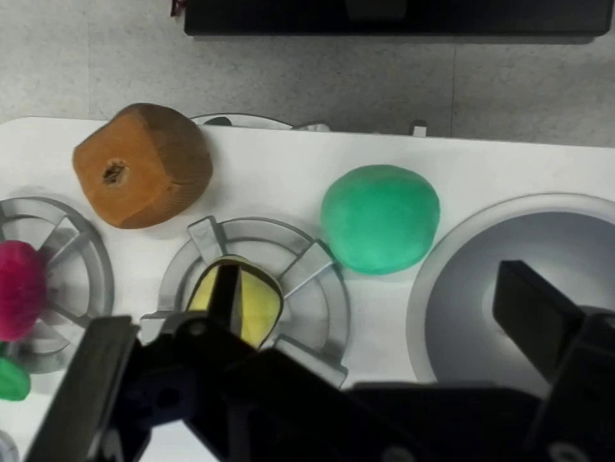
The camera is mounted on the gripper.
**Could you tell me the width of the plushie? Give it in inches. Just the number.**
2.6

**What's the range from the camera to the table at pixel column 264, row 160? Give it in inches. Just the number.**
12.8

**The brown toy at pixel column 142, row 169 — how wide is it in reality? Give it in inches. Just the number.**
3.3

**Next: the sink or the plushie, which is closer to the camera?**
plushie

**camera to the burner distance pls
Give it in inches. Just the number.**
11.6

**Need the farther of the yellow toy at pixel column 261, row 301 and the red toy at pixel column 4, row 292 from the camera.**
red toy

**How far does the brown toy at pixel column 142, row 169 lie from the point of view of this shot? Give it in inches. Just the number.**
11.1

